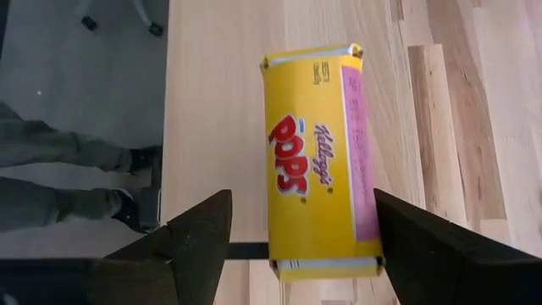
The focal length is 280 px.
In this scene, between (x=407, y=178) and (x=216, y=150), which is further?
(x=216, y=150)

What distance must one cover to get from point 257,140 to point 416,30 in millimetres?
304

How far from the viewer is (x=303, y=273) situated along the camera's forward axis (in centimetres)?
8.1

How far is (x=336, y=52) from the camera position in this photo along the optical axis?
93 millimetres

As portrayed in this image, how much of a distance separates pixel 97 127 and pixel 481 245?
5.334 ft

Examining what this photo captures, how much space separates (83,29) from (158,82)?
23.38 inches

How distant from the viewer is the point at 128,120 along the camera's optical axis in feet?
4.448

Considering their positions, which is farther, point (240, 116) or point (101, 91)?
point (101, 91)

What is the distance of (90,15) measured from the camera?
1509mm

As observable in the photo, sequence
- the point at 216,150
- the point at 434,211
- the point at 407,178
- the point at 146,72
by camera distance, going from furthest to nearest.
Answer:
the point at 146,72 → the point at 434,211 → the point at 216,150 → the point at 407,178

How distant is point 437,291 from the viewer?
6.6 centimetres

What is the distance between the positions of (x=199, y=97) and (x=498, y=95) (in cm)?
36.8

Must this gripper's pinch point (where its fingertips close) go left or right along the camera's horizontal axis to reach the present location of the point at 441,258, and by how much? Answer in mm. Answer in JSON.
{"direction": "right", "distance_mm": 28}

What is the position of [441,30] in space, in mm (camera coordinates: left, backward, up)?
(-226, -372, 167)

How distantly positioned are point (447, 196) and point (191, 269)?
13.96 inches

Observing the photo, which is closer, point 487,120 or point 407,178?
point 407,178

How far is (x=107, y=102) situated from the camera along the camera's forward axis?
54.93 inches

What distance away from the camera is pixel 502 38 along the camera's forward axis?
359mm

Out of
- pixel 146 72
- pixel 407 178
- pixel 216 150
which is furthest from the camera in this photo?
pixel 146 72

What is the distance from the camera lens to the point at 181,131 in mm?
232

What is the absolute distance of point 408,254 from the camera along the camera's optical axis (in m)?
0.077

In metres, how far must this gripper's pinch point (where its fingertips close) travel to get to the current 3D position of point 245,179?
0.115

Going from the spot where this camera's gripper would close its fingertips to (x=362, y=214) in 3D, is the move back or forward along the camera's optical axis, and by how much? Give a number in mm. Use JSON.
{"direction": "back", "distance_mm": 26}

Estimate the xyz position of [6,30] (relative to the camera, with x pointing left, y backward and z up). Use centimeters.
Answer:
(154.9, -156.7, 70.7)

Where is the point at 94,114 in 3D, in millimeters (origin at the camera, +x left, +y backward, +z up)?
(929, -1391, 198)

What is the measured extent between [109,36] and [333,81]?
1765mm

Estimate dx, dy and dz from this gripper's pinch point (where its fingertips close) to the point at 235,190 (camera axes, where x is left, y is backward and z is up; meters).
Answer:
(0.043, -0.109, -0.011)
